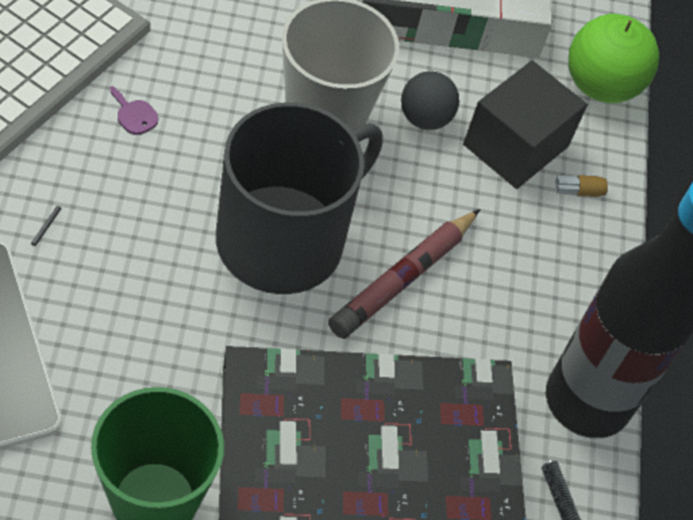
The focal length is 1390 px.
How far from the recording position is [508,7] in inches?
41.59

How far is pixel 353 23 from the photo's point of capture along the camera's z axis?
98.4 cm

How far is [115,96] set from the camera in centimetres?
100.4

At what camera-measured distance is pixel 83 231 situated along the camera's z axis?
3.091ft

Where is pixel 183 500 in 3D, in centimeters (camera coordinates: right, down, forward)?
(-9.0, 13.3, 76.1)

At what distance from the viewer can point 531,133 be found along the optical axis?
3.205ft

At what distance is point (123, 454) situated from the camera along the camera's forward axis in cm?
82.7

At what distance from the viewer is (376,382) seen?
0.87m

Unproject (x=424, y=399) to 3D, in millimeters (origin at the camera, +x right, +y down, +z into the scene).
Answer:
(49, 88, 873)

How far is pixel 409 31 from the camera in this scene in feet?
3.50

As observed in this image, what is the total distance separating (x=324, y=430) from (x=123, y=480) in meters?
0.13
